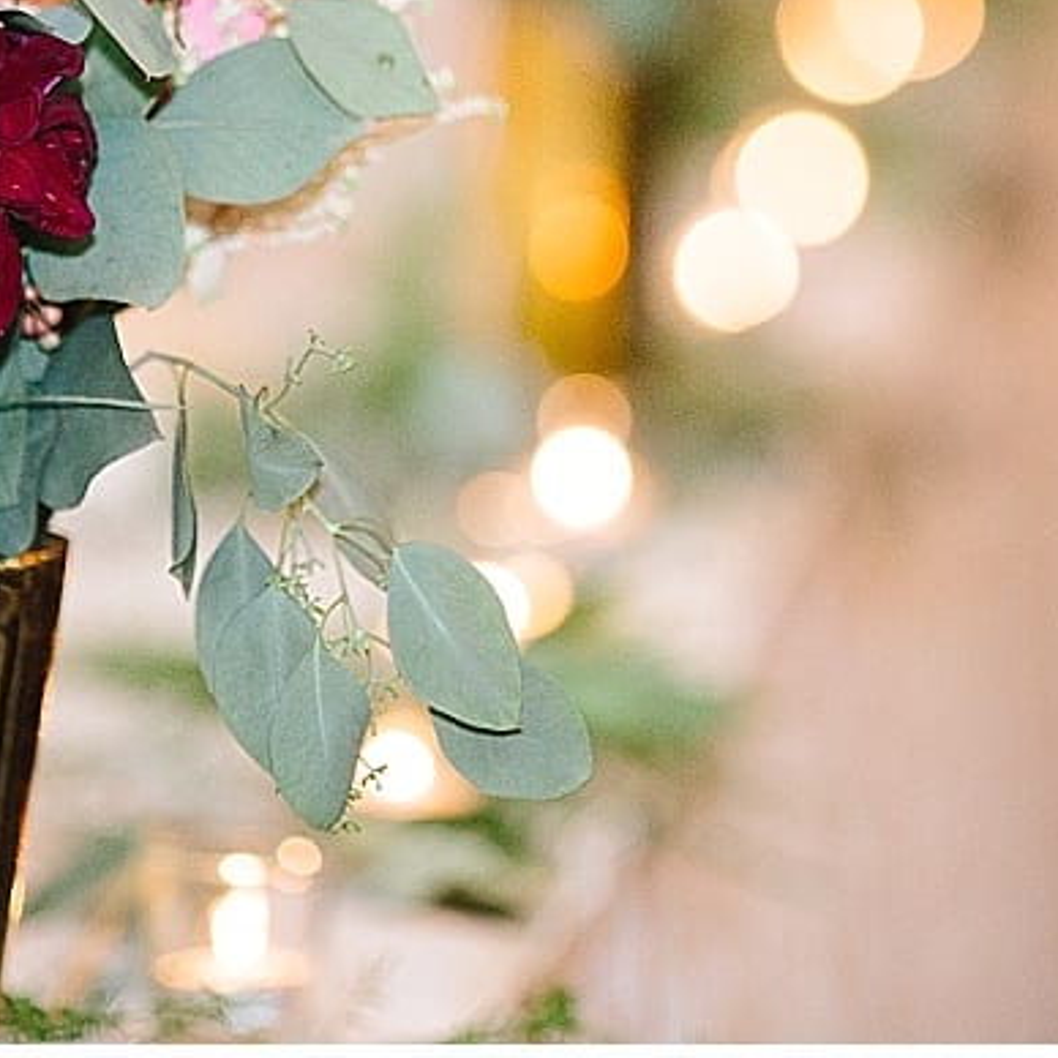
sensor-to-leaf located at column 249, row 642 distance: 76 cm.
